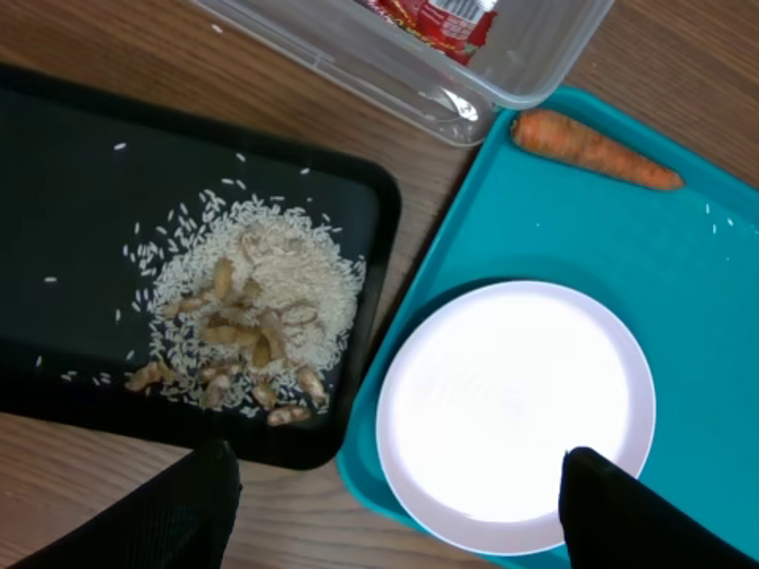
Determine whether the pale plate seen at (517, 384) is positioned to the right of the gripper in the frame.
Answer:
Yes
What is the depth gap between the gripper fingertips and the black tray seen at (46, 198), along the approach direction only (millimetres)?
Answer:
About 229 millimetres, forward only.
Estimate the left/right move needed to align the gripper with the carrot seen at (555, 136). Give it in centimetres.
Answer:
It's 9.3 centimetres right.
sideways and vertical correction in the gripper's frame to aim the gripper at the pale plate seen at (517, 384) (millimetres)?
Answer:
Move the gripper 79 millimetres right and 140 millimetres down.
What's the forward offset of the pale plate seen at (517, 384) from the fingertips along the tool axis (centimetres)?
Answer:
Something like 21.1 centimetres.
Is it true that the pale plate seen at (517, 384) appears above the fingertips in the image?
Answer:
Yes.
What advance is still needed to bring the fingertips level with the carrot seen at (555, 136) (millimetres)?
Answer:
Roughly 245 millimetres ahead of the tips.
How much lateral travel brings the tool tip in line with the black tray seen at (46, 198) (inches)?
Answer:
I'd say 8.4 inches left.
